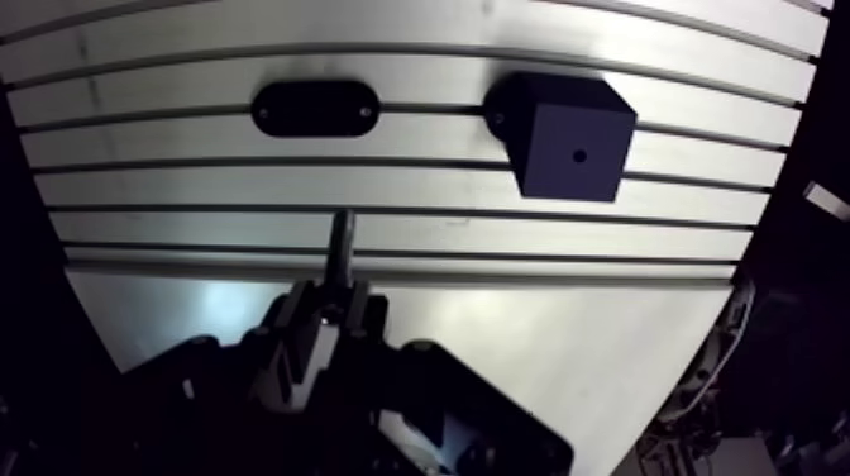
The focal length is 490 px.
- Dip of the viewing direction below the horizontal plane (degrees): 54
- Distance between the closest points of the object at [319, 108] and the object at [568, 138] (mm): 82
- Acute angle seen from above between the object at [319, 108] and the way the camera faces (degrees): 87
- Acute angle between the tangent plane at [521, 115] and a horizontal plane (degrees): 83
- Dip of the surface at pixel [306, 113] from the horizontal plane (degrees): 17
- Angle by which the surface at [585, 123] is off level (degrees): 1
